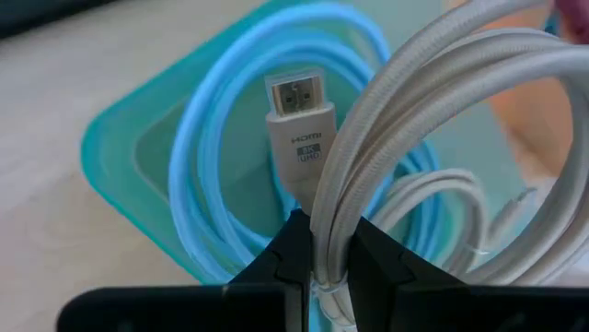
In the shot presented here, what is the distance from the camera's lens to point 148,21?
157 mm

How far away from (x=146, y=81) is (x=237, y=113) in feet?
0.167

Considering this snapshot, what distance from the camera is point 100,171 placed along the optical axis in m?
0.151

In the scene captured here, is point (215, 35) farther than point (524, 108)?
No

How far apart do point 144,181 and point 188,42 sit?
0.263ft

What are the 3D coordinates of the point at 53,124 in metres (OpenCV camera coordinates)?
(-0.118, -0.021, 0.143)

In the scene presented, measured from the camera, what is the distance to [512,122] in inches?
11.91

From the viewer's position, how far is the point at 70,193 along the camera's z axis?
0.147 m

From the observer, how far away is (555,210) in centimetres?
11.9

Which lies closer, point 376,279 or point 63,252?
point 376,279

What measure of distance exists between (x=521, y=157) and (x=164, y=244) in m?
0.353

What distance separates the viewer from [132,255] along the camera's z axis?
16.1 centimetres

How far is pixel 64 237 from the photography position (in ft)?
0.482

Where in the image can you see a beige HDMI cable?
(442,102)

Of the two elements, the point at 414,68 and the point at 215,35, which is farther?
the point at 215,35

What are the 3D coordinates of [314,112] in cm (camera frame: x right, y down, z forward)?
(0.5, -1.8, 9.4)

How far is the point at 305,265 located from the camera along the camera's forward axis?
68mm

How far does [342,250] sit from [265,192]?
107 mm
